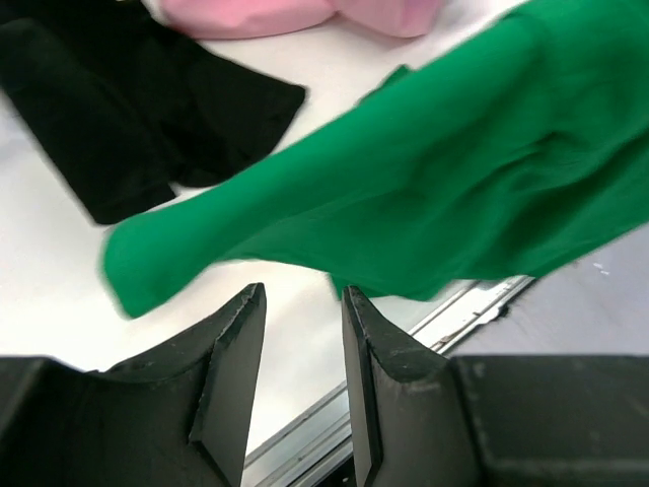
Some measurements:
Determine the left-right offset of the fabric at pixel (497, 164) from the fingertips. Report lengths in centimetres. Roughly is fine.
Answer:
right: 6 cm
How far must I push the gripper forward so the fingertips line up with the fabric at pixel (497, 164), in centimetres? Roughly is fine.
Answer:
2 cm
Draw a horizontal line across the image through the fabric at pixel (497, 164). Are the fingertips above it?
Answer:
no
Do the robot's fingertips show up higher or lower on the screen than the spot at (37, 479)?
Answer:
higher
